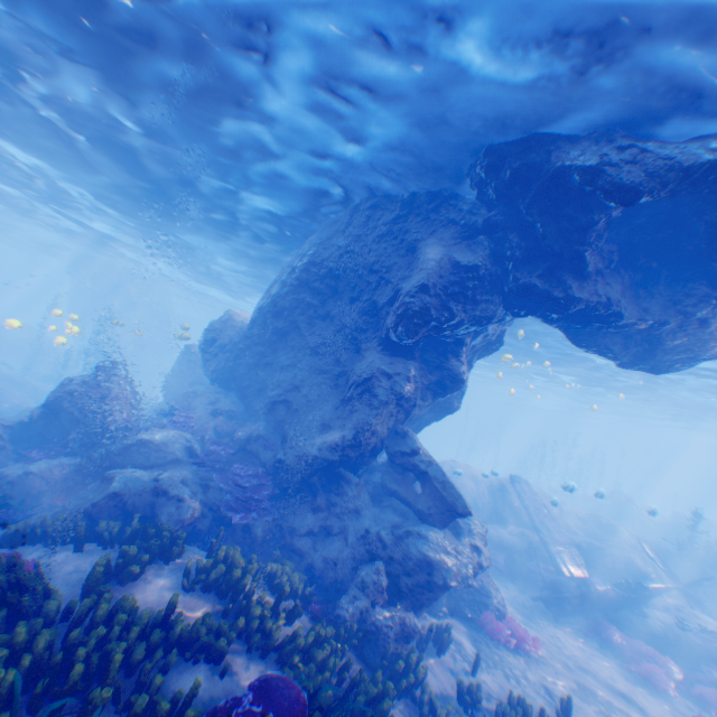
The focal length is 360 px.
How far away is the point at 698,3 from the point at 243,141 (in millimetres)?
10274

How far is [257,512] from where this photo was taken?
34.2 feet

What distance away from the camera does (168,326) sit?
146 feet

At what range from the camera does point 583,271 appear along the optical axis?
8.92 m

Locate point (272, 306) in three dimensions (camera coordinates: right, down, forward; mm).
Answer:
(-3442, -2092, 14398)

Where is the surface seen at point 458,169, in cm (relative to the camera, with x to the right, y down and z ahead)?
(267, -503, 955)

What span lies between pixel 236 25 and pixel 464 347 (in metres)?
10.1

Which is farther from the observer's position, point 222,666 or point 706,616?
point 706,616

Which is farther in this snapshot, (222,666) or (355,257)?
(355,257)

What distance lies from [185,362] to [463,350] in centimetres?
1668

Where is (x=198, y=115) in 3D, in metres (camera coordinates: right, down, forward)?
(-4.57, -6.95, 10.27)

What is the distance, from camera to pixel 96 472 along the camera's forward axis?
11.4 m

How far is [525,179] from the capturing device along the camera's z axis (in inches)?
321

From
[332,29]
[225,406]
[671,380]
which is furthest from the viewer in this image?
[671,380]

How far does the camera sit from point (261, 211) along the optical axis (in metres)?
15.6

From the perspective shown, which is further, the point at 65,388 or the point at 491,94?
the point at 65,388

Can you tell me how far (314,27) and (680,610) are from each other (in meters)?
25.0

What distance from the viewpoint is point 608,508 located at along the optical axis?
3525 centimetres

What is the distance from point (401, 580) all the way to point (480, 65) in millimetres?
11911

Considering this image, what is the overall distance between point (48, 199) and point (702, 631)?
40414 mm

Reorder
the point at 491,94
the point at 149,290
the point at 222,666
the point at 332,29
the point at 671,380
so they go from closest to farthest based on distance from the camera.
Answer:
the point at 222,666, the point at 332,29, the point at 491,94, the point at 671,380, the point at 149,290

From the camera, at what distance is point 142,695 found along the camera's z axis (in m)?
4.62

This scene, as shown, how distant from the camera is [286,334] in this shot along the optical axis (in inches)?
565
